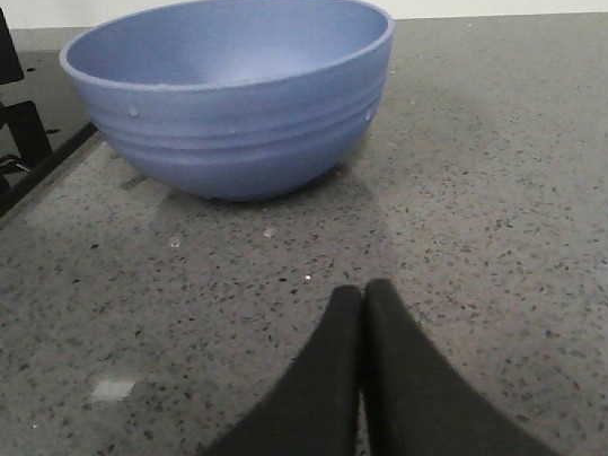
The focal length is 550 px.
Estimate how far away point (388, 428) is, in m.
0.067
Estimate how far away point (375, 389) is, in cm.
8.8
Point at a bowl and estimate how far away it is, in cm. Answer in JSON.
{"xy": [229, 97], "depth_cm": 19.5}
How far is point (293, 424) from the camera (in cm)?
6.7
